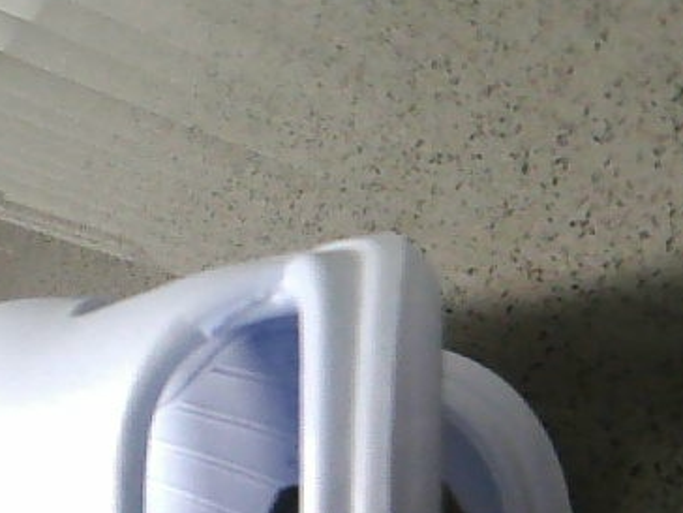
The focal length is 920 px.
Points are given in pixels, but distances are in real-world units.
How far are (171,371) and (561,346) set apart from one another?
0.139 m

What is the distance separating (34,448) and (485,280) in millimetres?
165

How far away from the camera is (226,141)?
1.571 feet

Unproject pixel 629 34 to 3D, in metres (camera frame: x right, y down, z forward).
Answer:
(0.079, -0.060, 0.257)

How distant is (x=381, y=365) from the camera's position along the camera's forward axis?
0.085 metres

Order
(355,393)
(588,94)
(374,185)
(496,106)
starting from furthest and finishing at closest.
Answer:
(374,185), (496,106), (588,94), (355,393)

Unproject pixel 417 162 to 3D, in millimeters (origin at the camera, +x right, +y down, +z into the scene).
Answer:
(26, -33, 324)

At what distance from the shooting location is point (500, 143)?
28.8 centimetres

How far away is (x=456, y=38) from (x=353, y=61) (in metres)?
0.070

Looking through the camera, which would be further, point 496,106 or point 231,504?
point 496,106

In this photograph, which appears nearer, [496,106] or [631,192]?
[631,192]

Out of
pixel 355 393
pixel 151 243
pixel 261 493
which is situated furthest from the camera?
pixel 151 243

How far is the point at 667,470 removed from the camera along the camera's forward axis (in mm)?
202

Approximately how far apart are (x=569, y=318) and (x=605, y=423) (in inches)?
1.26

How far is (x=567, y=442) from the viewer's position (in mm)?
228

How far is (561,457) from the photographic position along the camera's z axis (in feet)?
0.746

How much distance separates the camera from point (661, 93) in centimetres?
24.0

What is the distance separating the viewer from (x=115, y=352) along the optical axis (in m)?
0.131

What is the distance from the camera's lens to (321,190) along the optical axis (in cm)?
37.5

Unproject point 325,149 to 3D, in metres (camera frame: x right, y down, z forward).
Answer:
(-0.007, -0.044, 0.385)

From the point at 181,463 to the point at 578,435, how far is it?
0.110 meters

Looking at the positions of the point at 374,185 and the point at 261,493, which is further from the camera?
the point at 374,185

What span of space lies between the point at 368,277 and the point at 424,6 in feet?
0.910
